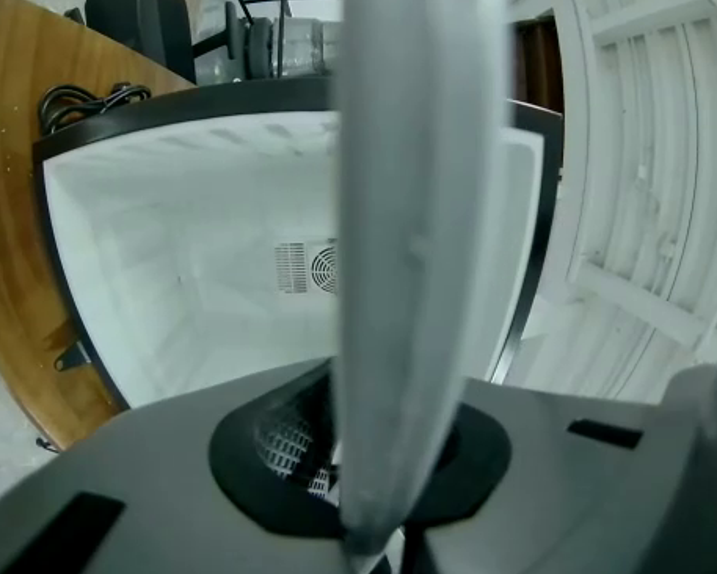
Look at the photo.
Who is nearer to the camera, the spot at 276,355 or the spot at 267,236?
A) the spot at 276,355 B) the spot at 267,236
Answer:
B) the spot at 267,236
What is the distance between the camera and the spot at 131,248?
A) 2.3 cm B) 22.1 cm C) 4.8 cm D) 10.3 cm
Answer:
B) 22.1 cm
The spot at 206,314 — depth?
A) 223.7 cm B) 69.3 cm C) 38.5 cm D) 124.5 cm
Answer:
C) 38.5 cm
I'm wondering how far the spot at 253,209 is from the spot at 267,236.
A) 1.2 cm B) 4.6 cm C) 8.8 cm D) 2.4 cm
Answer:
B) 4.6 cm
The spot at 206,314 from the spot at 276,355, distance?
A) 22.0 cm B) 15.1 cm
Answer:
B) 15.1 cm
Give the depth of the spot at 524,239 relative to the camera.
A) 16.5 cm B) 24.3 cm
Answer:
A) 16.5 cm
